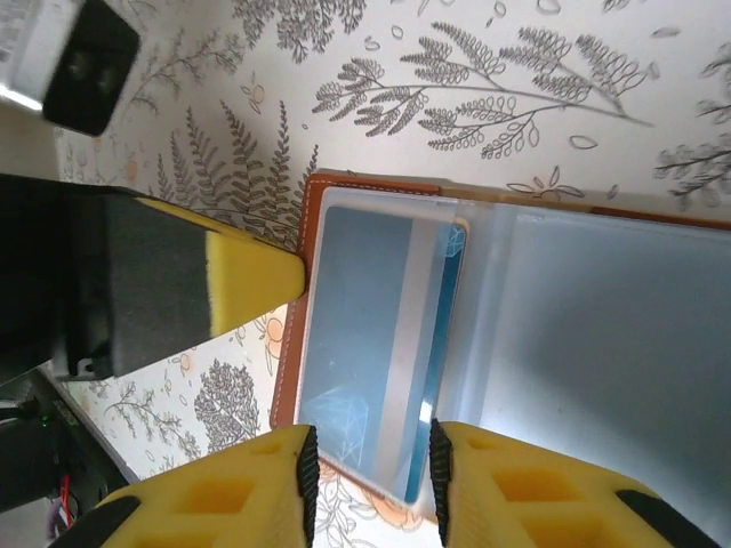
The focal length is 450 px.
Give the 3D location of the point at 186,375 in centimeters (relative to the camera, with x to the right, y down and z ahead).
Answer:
(-9.9, 5.5, 24.1)

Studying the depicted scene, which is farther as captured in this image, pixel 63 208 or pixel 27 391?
pixel 27 391

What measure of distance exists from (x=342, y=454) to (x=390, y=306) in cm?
5.9

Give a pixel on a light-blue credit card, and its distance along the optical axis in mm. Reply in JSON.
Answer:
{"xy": [371, 320], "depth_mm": 144}

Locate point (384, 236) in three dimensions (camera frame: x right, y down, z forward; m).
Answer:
(0.005, -0.011, 0.139)

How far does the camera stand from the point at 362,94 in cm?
15.3

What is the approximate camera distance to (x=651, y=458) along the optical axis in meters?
0.104

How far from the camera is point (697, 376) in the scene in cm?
9.6

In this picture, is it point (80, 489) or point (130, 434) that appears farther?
point (80, 489)

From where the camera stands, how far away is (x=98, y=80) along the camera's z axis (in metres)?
0.155

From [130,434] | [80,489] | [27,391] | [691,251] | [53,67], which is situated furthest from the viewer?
[27,391]

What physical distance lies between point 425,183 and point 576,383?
2.81 inches

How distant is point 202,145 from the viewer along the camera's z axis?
218mm

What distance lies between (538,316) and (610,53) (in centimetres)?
6.7

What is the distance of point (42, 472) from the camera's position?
33.6 centimetres

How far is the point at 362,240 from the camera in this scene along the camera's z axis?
0.145 m

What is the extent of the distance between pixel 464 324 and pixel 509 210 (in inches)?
1.39

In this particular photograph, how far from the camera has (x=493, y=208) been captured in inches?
4.95
